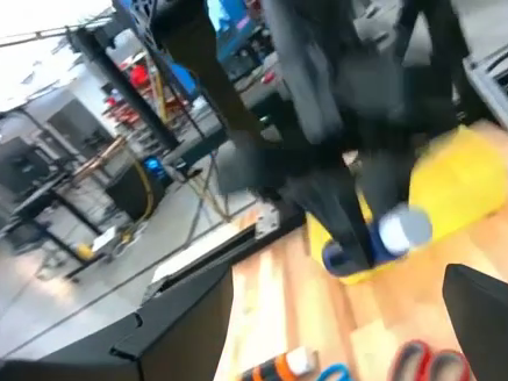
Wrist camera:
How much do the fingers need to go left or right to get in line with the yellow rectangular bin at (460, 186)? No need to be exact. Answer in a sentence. Compared with the fingertips, the yellow rectangular bin at (460, 186) sits off to the side by 17 centimetres to the right.
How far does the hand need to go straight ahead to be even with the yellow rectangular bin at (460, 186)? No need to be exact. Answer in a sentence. In the gripper's forward direction, the gap from the tips to the yellow rectangular bin at (460, 186) measures 32 centimetres.
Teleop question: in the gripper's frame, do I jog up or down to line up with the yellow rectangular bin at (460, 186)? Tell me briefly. Move down.
